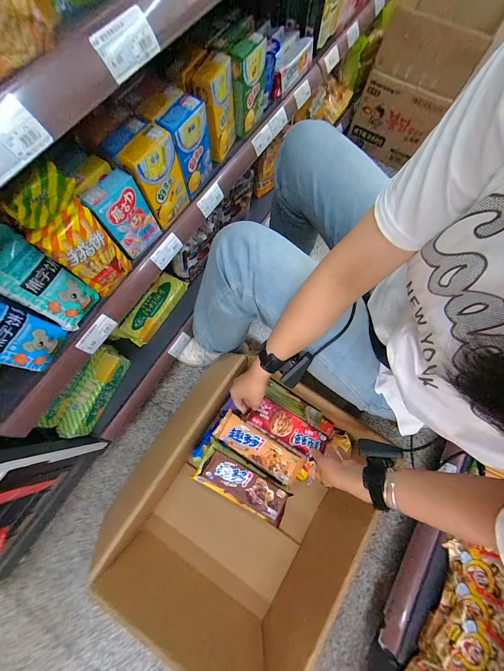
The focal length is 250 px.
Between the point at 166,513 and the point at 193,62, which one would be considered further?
the point at 166,513

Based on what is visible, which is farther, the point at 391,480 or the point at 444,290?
the point at 391,480

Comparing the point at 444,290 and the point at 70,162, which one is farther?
the point at 70,162

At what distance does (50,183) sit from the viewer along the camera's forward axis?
1.081 ft

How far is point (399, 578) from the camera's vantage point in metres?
0.67

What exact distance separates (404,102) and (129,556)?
167.1cm

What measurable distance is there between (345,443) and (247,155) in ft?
2.72

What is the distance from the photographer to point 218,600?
614 millimetres

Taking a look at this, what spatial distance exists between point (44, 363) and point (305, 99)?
37.53 inches

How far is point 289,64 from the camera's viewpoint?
63.0cm

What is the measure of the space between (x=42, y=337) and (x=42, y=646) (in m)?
0.87

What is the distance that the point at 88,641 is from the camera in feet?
2.17

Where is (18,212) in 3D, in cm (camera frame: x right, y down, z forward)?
(-29.6, -15.6, 31.7)

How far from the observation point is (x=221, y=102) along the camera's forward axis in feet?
1.67

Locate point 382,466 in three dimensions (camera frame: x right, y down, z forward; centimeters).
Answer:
(22.0, 22.1, 42.2)

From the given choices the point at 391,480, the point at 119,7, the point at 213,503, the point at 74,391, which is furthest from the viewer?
the point at 213,503

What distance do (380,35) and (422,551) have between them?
5.603 feet

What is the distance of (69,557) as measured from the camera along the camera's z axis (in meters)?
0.71

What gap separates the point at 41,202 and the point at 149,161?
17.6cm

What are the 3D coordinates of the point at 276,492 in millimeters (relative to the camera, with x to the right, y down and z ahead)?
(56, 365, 581)

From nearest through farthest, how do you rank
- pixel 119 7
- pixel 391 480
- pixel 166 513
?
pixel 119 7
pixel 391 480
pixel 166 513

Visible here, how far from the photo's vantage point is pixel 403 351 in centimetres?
31.9

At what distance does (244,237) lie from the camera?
16.63 inches
